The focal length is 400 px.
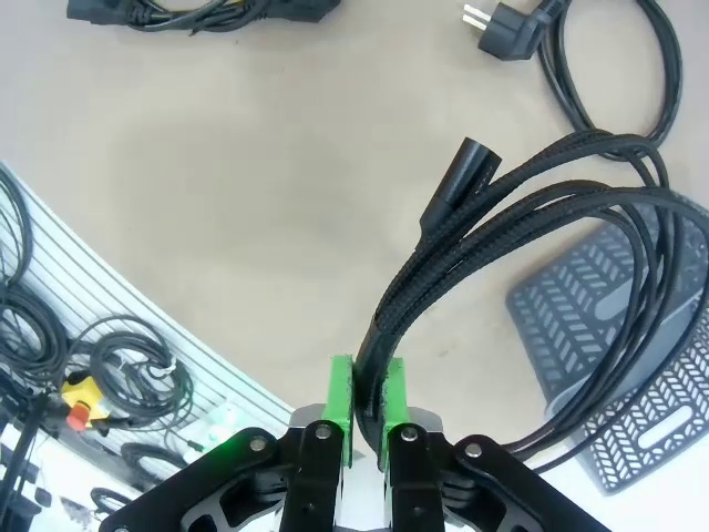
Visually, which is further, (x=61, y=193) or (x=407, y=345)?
(x=407, y=345)

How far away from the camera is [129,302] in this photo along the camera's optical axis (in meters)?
0.499

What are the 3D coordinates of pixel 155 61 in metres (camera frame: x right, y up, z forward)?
(-0.140, 0.146, 0.226)

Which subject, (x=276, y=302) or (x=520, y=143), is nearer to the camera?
(x=520, y=143)

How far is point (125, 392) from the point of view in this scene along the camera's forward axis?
57.7 cm

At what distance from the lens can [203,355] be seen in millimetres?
556

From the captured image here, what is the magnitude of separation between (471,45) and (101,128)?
0.895 ft

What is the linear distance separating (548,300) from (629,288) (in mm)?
70

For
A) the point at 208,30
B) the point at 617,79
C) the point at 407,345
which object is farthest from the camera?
the point at 407,345

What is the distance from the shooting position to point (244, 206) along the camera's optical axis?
0.953ft

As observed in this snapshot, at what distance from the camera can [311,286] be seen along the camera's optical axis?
13.07 inches

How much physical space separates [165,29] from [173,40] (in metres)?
0.015

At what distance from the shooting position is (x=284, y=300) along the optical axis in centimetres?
33.9

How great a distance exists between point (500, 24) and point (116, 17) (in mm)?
237

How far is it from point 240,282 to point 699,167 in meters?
0.443

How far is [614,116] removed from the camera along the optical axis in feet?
0.849

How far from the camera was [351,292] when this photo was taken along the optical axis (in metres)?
0.337

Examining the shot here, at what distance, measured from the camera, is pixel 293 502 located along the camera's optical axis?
76 millimetres

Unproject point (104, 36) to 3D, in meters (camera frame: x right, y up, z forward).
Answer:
(-0.181, 0.169, 0.210)

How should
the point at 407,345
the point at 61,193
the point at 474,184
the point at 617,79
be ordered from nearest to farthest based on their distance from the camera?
the point at 474,184 → the point at 617,79 → the point at 61,193 → the point at 407,345

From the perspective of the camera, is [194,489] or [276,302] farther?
[276,302]

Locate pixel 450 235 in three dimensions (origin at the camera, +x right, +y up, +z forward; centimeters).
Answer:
(2.7, 1.1, 11.5)

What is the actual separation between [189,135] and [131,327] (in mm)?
384
